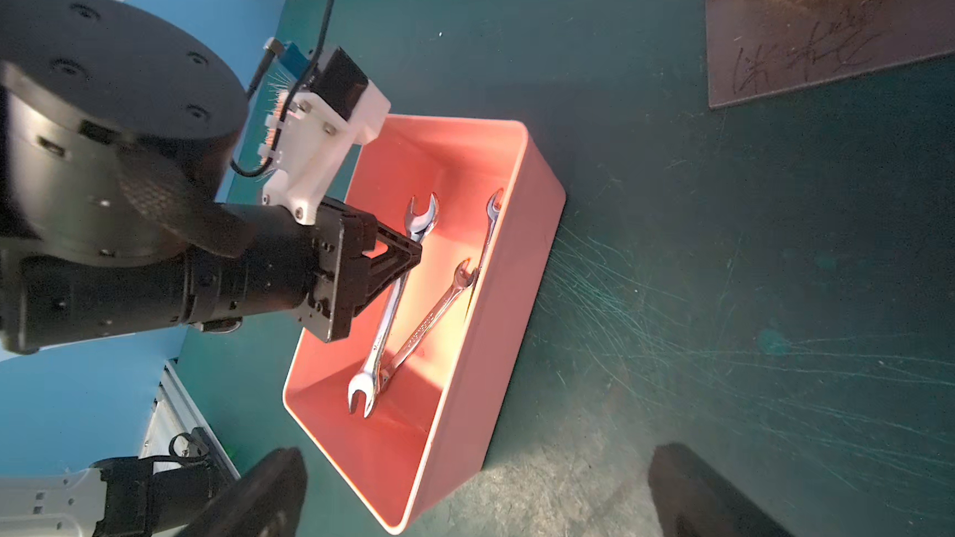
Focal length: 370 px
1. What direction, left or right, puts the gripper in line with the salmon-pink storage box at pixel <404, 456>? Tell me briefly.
Left, no doubt.
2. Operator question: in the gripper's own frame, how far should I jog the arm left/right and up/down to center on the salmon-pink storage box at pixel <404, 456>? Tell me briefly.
Go 4.8 cm left and 15.5 cm down.
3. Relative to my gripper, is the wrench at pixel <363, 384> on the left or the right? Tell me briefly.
left
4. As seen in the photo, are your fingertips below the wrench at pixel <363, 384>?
Yes.
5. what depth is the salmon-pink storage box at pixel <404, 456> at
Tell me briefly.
That's 28.0 cm.
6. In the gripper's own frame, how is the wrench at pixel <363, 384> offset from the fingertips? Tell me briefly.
Move 8.4 cm left, 12.5 cm down and 16.8 cm forward.
